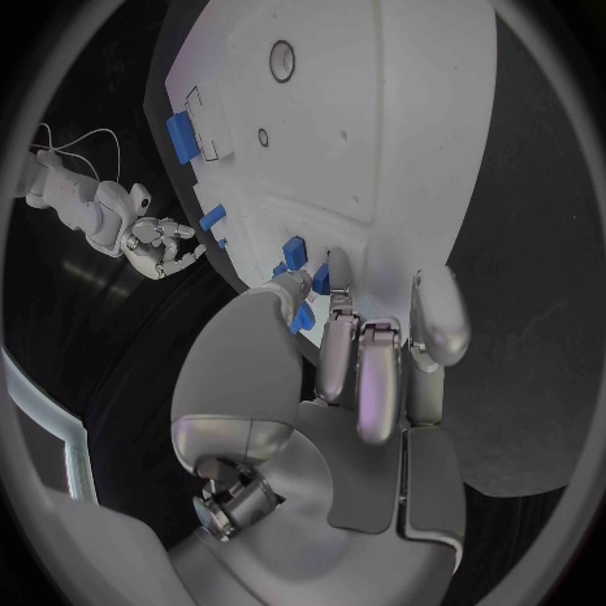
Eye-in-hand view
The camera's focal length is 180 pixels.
Prompt: For this image, determine the depth of the point at x=341, y=172. Give it in inches.
Response: 3.4 inches

Prompt: Camera-to-point at x=333, y=217 range? Give it in inches.
Response: 4.7 inches

Prompt: Along the viewing direction, how far away is the point at x=315, y=345? Give it in inches.
Response: 12.4 inches

Prompt: I need the actual distance from the point at x=333, y=217 to the point at x=241, y=130, not the on-screen one. Give it in inches.
Response: 4.3 inches

Prompt: Need the camera-distance difference: the point at x=281, y=177 minus the point at x=451, y=265. Give it in inches.
Response: 1.6 inches

